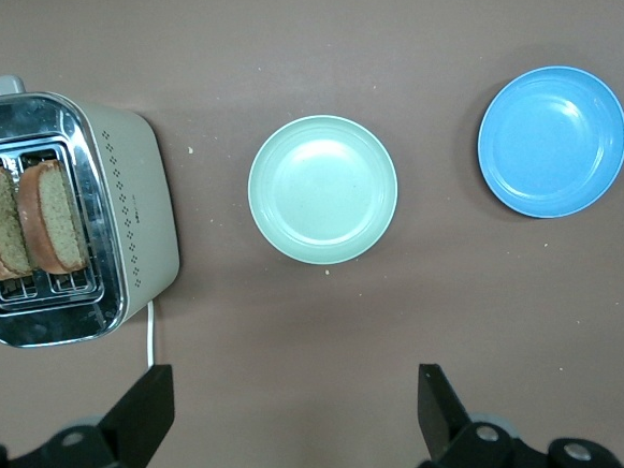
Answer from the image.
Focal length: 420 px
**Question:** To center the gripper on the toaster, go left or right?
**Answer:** Going by the photo, left.

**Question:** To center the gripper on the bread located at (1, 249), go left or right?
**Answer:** Going by the photo, left.

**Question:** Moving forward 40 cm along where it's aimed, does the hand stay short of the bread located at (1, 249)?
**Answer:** No

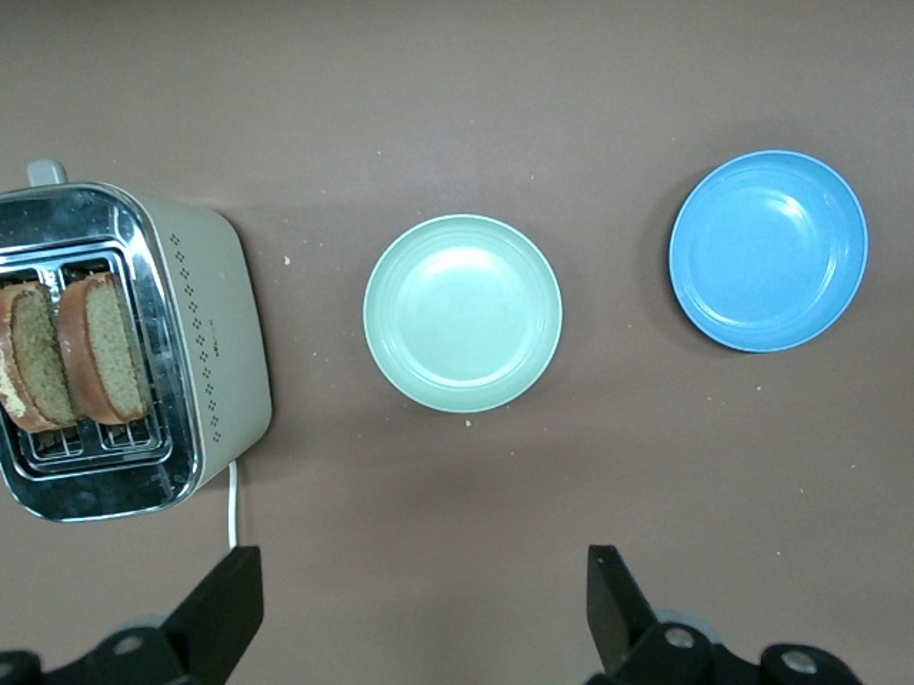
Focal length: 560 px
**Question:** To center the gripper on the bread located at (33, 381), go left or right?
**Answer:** Going by the photo, left.

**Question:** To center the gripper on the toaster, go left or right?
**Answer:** Going by the photo, left.

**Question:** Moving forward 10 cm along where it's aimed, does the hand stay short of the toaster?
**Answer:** Yes

